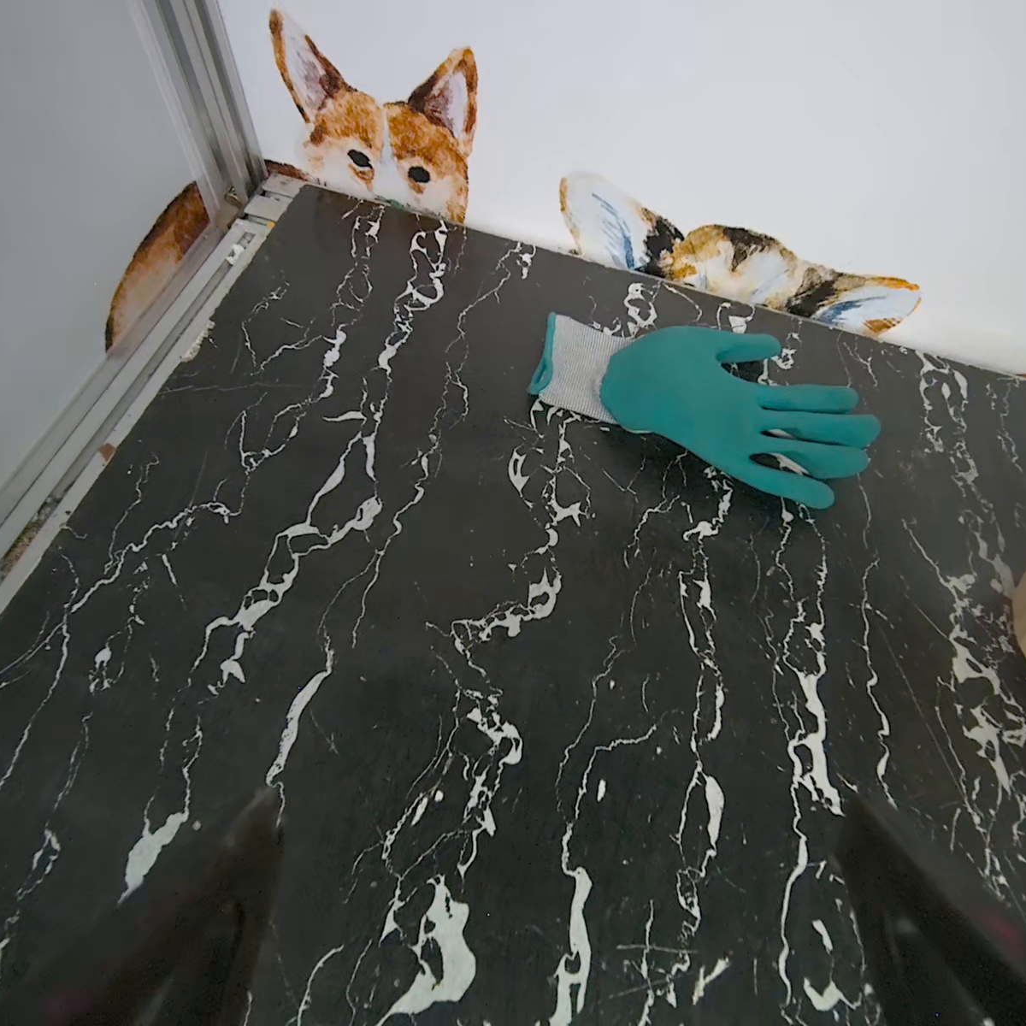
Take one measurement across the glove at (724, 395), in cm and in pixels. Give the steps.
True span ≈ 21.7 cm
Edges: (549, 325), (866, 453)
Apparent span = √((866 - 549)² + (453 - 325)²) = 342 px
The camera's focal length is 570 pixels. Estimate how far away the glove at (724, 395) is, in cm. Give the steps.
Distance = focal length · true span / apparent span = 570 · 21.7 / 342 = 36.2 cm
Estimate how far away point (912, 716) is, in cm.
30.5
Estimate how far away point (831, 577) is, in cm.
34.1
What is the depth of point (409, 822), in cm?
24.9
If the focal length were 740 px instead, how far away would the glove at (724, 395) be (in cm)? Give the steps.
Distance = focal length · true span / apparent span = 740 · 21.7 / 342 = 47.0 cm
